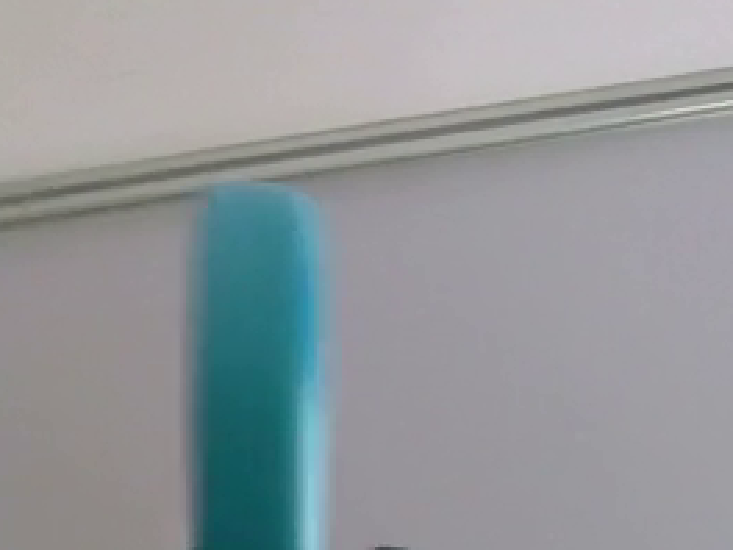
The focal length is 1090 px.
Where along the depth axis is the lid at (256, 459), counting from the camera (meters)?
0.103 meters
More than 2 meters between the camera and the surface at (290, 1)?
no
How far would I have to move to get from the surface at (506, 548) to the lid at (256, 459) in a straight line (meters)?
0.788 meters
